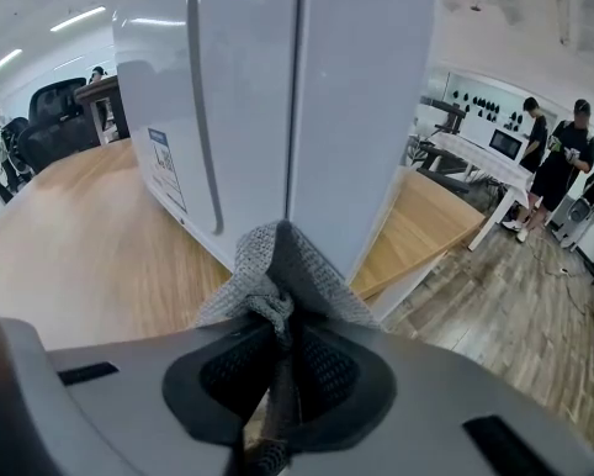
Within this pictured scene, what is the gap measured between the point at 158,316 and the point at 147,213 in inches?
6.66

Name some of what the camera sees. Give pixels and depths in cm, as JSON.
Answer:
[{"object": "slim vertical handle", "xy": [196, 93], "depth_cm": 8.4}]

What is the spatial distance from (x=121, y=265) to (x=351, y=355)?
0.756 feet

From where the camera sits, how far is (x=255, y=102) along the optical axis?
0.068 meters

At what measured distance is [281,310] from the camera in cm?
9.1

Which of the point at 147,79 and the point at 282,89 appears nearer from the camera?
the point at 282,89

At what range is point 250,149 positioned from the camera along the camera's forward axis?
0.276 feet

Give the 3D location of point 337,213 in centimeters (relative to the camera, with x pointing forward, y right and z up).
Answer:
(7.7, 1.7, 1.0)

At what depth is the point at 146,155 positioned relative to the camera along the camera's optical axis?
0.152m

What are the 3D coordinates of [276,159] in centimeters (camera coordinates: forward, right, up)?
(7.9, -0.9, 3.5)

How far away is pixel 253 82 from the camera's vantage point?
63mm

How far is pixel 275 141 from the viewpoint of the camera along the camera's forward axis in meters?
0.074

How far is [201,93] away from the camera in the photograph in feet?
0.268

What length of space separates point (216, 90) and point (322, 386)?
0.502 ft

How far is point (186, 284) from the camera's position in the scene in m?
0.157

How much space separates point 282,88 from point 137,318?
196 mm

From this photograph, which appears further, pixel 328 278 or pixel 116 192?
pixel 116 192

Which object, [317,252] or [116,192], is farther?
[116,192]
